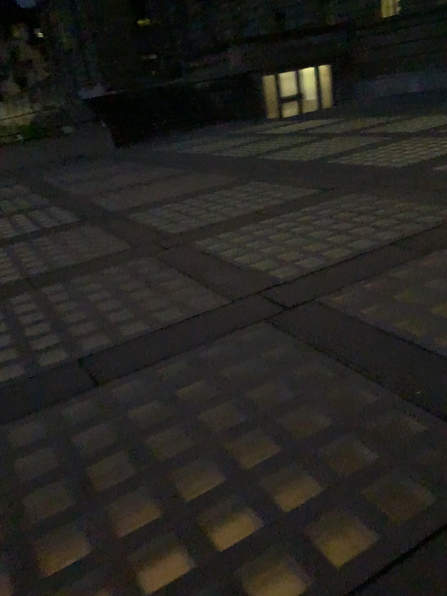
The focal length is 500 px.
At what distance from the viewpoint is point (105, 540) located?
5.80 ft

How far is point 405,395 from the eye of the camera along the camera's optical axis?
2250 millimetres

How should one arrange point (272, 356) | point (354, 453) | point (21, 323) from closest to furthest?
point (354, 453)
point (272, 356)
point (21, 323)

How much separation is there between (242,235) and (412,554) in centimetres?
368

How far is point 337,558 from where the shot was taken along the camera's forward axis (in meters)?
1.56

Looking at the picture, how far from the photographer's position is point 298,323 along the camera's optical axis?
308cm

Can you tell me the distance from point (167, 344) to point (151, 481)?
45.3 inches

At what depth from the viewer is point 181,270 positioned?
4266 millimetres

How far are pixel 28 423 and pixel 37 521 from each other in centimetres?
69

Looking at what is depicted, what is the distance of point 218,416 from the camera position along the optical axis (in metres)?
2.32

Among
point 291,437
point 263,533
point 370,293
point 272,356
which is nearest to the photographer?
point 263,533

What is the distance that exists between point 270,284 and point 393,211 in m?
1.91

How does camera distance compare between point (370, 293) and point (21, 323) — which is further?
point (21, 323)

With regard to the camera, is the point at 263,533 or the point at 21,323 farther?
the point at 21,323

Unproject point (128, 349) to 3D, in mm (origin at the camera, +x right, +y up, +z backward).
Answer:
(-586, -359, -3080)

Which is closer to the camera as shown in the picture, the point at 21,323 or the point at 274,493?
the point at 274,493

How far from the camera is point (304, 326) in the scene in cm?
304

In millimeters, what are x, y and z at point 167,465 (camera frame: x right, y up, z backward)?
(-230, -730, -2078)

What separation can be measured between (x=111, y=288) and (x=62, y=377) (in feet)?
4.37

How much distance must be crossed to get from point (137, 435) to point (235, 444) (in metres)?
0.47

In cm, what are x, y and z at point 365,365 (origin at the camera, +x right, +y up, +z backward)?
(73, -38, -253)

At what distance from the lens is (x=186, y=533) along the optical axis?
174 cm

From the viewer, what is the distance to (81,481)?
2.06 metres
